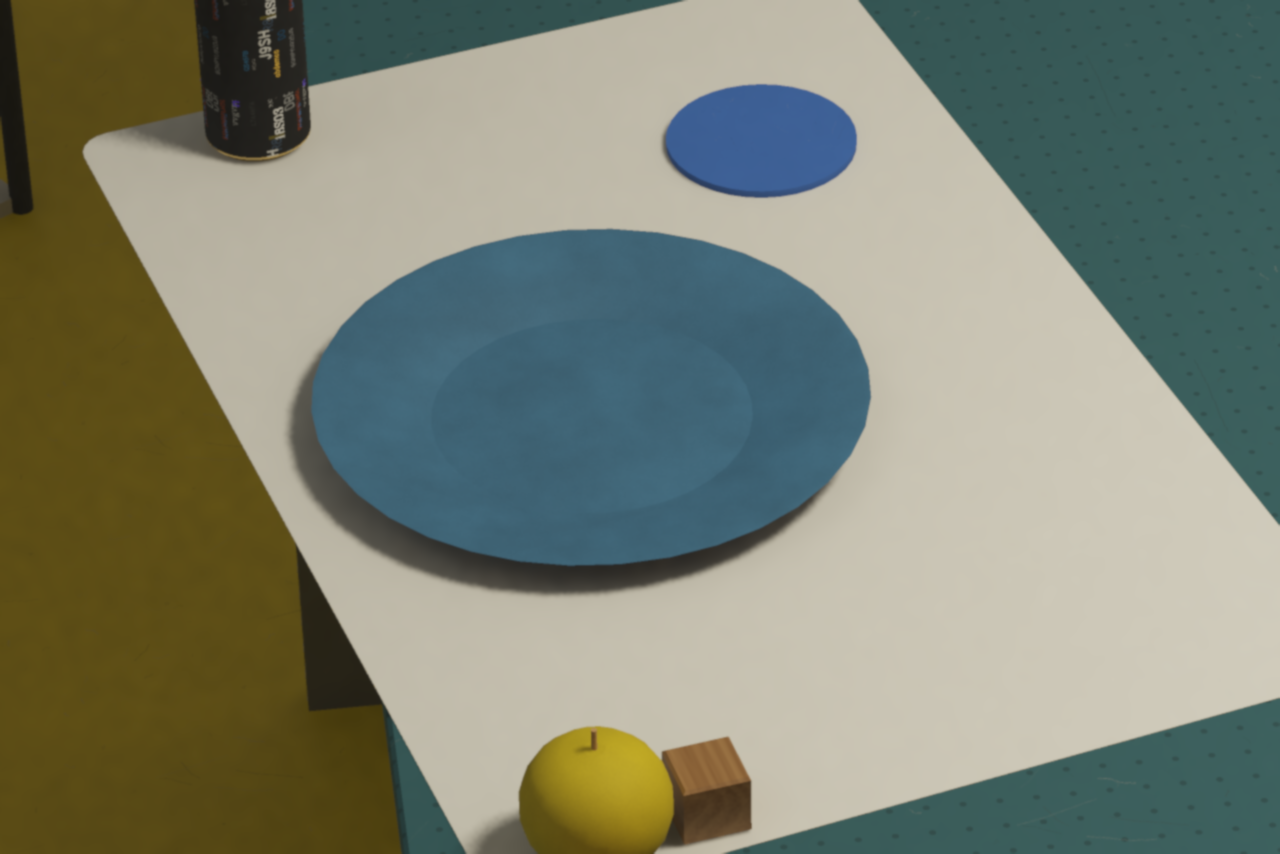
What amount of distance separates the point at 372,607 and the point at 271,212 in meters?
0.314

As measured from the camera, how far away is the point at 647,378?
238.0 centimetres

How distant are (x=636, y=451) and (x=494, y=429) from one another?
0.223ft

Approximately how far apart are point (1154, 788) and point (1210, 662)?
8.7 centimetres

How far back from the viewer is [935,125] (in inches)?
100.43

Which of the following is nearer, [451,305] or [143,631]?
[451,305]

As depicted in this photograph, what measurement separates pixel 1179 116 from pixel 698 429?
35.6cm

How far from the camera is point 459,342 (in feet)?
7.877

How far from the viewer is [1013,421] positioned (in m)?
2.355

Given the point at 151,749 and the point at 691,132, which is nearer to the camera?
the point at 691,132

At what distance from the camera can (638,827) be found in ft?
6.822

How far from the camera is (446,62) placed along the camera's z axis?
8.546 feet

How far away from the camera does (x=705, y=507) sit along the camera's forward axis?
229.2 centimetres

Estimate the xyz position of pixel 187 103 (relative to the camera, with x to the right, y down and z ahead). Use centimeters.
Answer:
(-36.4, -26.0, 408.8)

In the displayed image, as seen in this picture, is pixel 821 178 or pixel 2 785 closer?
pixel 821 178

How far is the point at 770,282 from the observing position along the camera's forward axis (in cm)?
241.8

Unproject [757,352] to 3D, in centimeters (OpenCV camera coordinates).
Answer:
(5.5, -3.5, 238.8)

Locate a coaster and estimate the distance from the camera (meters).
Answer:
[761, 141], 2.535 meters
